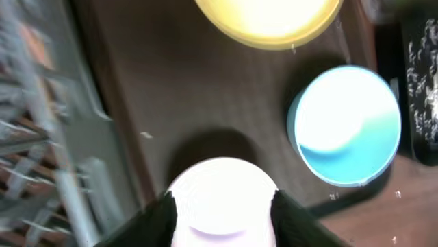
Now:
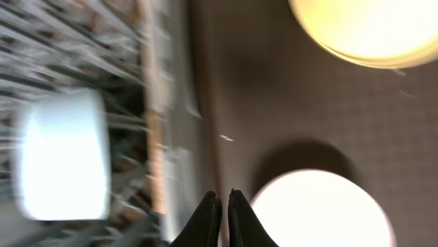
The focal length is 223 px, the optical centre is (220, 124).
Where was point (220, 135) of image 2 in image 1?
[140, 133]
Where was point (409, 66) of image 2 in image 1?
[303, 42]
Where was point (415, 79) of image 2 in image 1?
[309, 54]
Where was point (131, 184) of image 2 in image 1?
[47, 205]
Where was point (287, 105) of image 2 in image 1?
[202, 92]
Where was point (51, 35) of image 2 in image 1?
out of view
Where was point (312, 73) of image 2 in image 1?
[221, 57]
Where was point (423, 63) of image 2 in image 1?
[313, 38]
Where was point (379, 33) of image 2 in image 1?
[276, 12]
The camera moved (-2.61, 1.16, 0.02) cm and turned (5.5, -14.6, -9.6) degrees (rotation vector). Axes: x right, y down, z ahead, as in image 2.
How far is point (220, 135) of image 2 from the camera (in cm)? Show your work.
Same point in image 1: (140, 133)
Lens distortion: small
Without the rotation = (140, 133) rotated by (-5.5, 14.6, 9.6) degrees = (197, 145)
Shift in x = 197 − 220 = -23 px
Pixels from centre = 197 − 220 = -23 px
Depth = (focal length × move right − pixels from centre × move ahead) / shift = (223 × (-2.61) − (-23) × 0.02) / (-23) = (-582.03 − (-0.46)) / (-23) = -581.57 / (-23) = 25.3 cm
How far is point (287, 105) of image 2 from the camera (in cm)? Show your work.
Same point in image 1: (202, 92)
Lens distortion: small
Without the rotation = (202, 92) rotated by (-5.5, 14.6, 9.6) degrees = (263, 116)
Shift in x = 263 − 287 = -24 px
Pixels from centre = 263 − 220 = 43 px
Depth = (focal length × move right − pixels from centre × move ahead) / shift = (223 × (-2.61) − 43 × 0.02) / (-24) = (-582.03 − 0.86) / (-24) = -582.89 / (-24) = 24.3 cm
